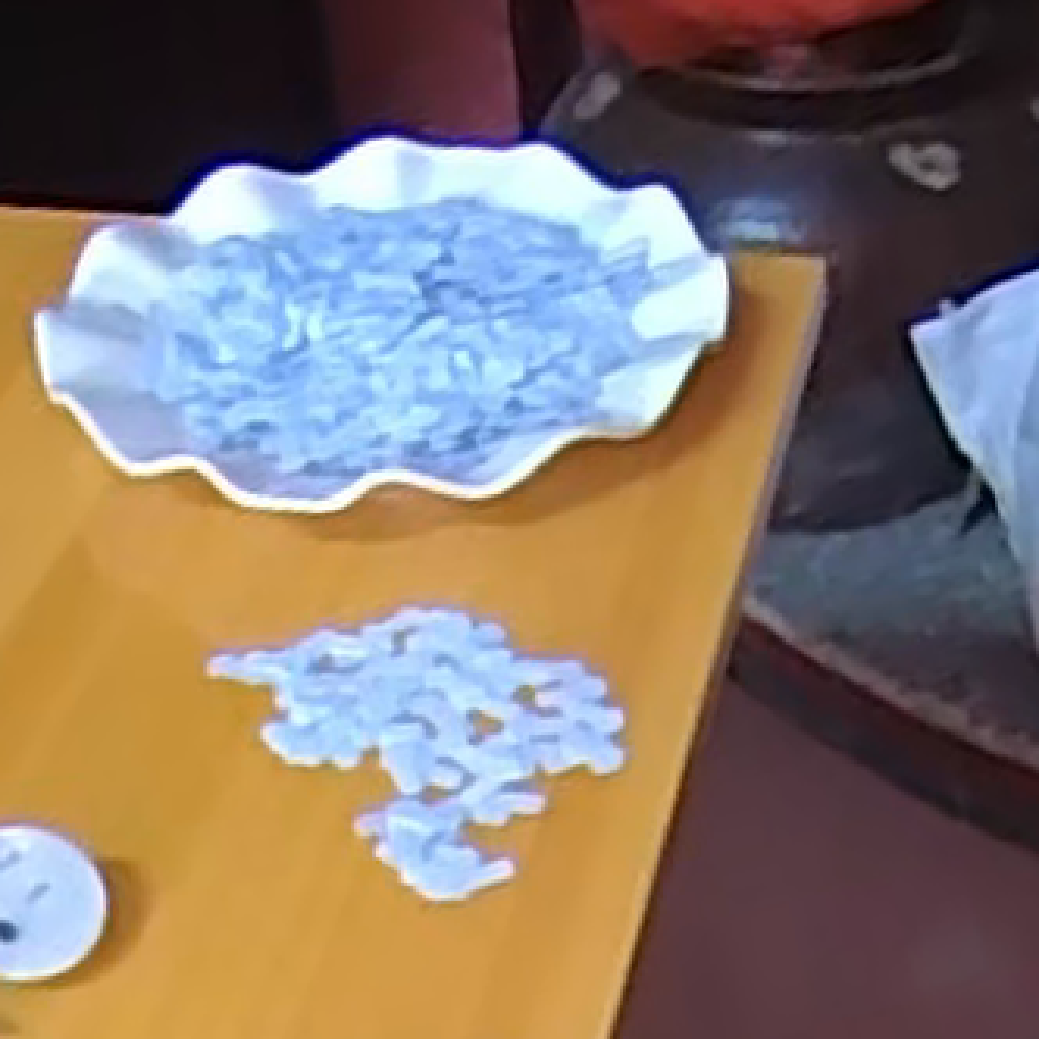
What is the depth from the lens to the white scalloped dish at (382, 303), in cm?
67.3
